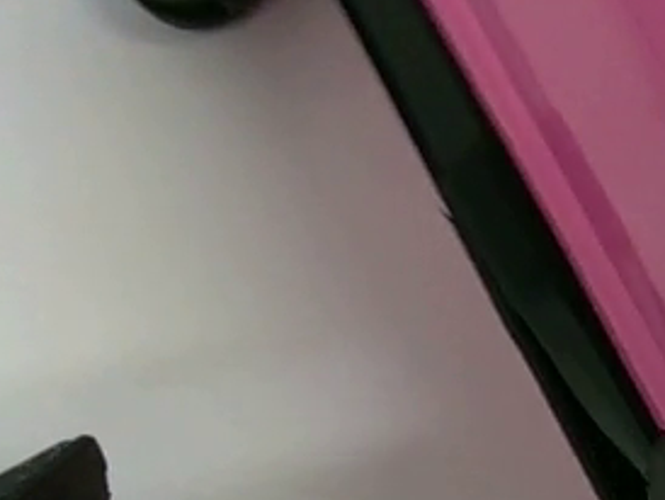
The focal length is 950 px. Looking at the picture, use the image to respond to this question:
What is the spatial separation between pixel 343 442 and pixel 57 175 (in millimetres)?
129

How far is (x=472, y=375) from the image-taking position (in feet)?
0.982

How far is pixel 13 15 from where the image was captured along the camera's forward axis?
337 mm

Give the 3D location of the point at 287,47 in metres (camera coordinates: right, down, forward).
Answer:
(-0.014, -0.066, 0.323)

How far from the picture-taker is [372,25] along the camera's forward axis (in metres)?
0.183

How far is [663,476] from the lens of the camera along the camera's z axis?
0.449 ft

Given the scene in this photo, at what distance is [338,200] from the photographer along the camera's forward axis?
12.34 inches

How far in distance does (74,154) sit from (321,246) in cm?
8.8

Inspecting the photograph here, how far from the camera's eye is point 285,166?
12.50 inches

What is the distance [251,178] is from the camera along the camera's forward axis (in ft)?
1.043

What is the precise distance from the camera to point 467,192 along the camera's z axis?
0.177m

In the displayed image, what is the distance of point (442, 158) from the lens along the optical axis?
17.9 cm

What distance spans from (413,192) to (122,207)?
9.6 centimetres

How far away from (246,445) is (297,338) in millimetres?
38

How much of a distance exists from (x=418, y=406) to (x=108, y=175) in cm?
12.7

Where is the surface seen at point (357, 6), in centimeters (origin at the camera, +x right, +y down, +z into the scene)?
(0.5, -4.6, 18.5)

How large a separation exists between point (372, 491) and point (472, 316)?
64 millimetres

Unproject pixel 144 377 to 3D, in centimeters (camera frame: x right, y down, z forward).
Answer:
(-6.0, 4.2, 31.2)
